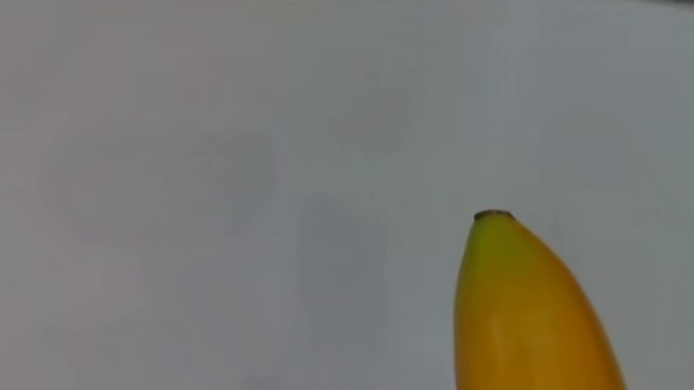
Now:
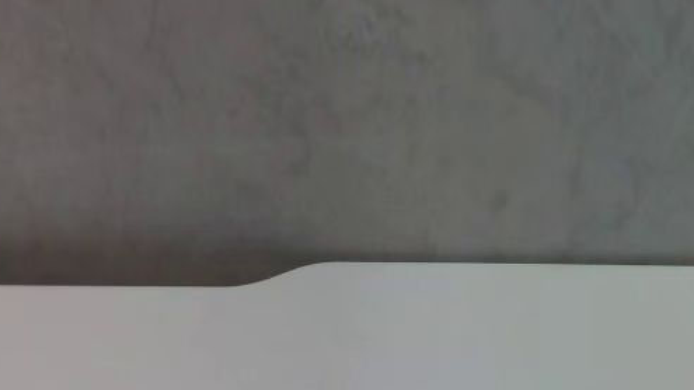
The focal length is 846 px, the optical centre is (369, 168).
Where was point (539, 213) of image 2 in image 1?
out of view
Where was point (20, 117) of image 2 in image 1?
out of view
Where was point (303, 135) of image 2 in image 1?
out of view
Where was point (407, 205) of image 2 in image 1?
out of view
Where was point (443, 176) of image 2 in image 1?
out of view
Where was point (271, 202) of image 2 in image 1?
out of view
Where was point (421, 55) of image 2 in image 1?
out of view
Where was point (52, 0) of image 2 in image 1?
out of view
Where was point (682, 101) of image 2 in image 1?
out of view
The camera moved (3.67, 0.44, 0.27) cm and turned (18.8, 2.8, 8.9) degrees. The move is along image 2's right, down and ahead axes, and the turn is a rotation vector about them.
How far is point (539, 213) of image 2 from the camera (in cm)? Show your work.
In image 1: out of view, so can't triangulate
Depth by eye ~ 48.5 cm
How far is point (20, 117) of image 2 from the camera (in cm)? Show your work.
In image 1: out of view, so can't triangulate
Depth by eye ~ 48.3 cm
